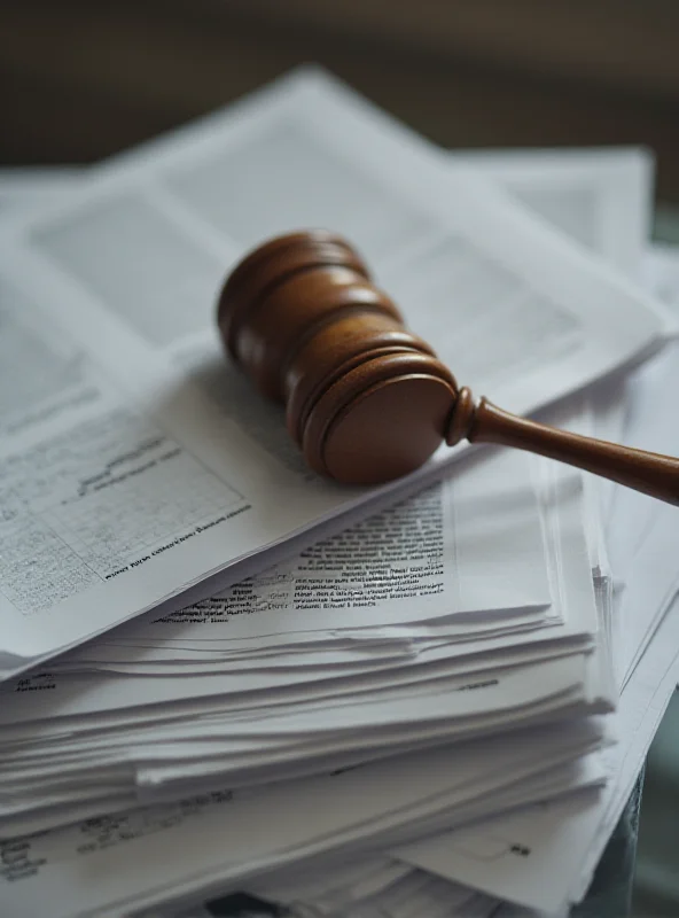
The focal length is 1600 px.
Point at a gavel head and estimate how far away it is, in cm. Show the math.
Location: (335, 359)
Opposite edges: (252, 251), (418, 467)
Size in pixels = sqrt((418 - 252)^2 + (467 - 251)^2) = 272 px
Real size: about 8.0 cm
Distance from the camera = focal length * real size / size in pixels = 1600 * 8.0 / 272 = 47.1 cm
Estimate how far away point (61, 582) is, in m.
0.458
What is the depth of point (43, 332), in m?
0.542
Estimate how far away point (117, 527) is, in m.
0.473
